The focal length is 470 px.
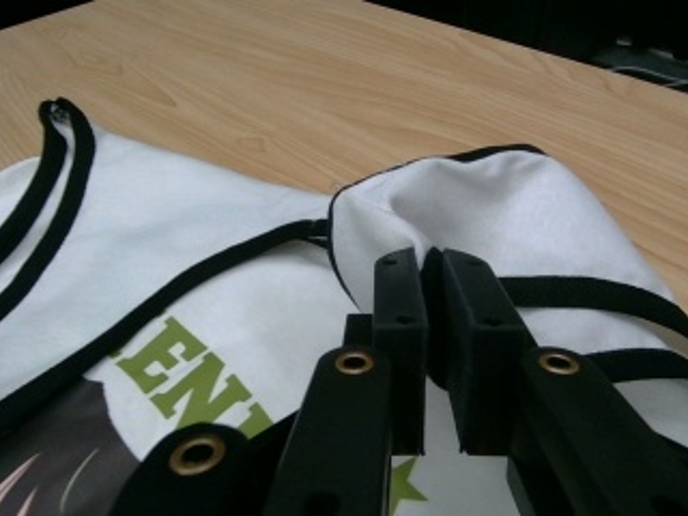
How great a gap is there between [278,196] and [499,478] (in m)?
0.139

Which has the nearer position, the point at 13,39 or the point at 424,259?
the point at 424,259

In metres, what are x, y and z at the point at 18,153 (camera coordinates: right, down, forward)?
(-0.182, -0.059, 0.277)

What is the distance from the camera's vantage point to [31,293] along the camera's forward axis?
0.639ft

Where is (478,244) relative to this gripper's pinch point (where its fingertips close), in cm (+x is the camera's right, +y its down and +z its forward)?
(1.6, -1.0, 0.7)

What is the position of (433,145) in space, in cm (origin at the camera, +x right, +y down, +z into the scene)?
(4.7, -6.0, 24.3)

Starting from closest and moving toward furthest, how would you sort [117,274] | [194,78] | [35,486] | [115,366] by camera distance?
[35,486] → [115,366] → [117,274] → [194,78]

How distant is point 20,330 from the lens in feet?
0.601

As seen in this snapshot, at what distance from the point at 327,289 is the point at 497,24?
1.374m

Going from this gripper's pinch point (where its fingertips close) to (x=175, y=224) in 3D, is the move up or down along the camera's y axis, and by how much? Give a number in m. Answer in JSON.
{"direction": "up", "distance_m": 0.021}

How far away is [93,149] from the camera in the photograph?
237mm

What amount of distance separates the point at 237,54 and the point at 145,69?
6.4cm

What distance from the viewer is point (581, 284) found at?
0.345 feet

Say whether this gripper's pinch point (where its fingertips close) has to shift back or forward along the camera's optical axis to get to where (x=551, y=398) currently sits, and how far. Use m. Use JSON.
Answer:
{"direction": "back", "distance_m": 0.059}

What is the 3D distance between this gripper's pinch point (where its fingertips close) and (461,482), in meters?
0.061

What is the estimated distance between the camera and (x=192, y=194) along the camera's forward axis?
0.217 meters

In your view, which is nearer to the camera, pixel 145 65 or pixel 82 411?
pixel 82 411

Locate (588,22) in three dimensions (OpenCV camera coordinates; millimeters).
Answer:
(821, -793, 1496)

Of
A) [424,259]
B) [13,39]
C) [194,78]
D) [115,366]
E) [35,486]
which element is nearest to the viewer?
[424,259]

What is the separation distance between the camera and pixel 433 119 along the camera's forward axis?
261 millimetres

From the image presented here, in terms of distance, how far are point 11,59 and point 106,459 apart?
35.8 centimetres

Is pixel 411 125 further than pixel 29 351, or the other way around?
pixel 411 125

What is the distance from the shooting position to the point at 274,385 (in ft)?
0.510

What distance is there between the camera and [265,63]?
0.329 m

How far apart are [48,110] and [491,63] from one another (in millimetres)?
256

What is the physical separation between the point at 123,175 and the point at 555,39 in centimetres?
151.6

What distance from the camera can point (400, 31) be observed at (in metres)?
0.346
